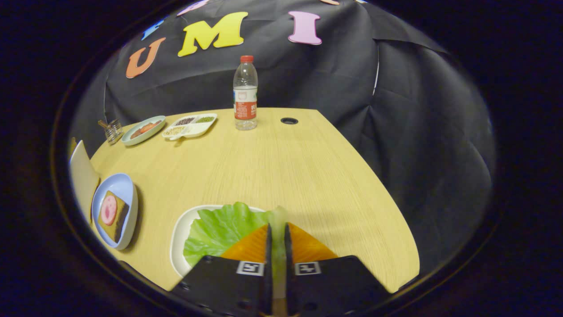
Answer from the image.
less depth (the green lettuce leaf at 222,232 vs the point at 334,219):
the green lettuce leaf at 222,232
camera depth of the white tray at 179,240:
4.7 inches
camera-to-point at 253,136 distance:
14.6 inches
the point at 227,66-the point at 255,86 closer to camera:
the point at 255,86
the green lettuce leaf at 222,232 / the white tray at 179,240 distance:
2.9 inches
the point at 322,59 / the point at 255,86 distance:
18.9 inches
d(the point at 317,188, the point at 189,249):
8.8 inches
